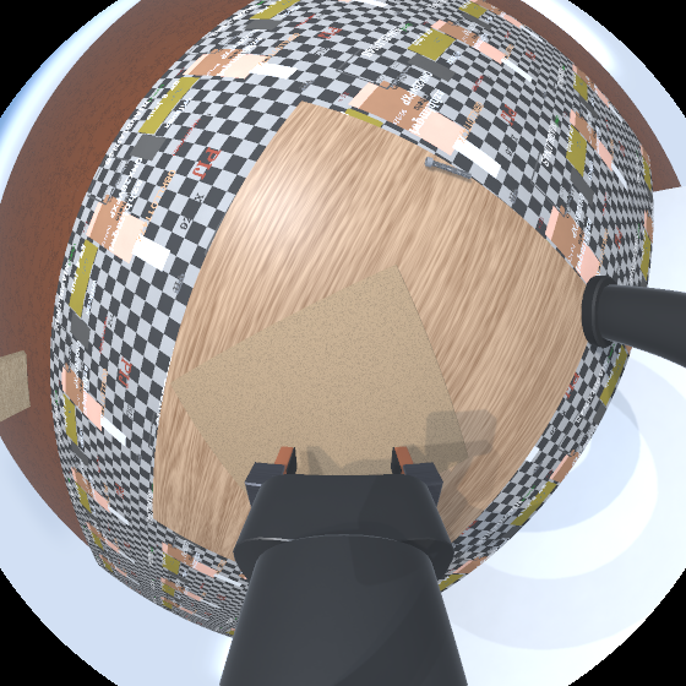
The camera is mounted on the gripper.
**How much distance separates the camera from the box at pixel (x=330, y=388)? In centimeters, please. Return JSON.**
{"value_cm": 19.4}

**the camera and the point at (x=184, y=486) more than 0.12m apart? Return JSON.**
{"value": true}

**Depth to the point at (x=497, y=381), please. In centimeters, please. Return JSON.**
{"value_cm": 21.8}

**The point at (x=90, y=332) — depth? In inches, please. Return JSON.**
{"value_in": 7.9}

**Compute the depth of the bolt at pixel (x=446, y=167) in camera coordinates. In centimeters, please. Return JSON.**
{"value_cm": 17.4}

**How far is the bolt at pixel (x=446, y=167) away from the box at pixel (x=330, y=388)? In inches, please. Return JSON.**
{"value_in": 8.5}

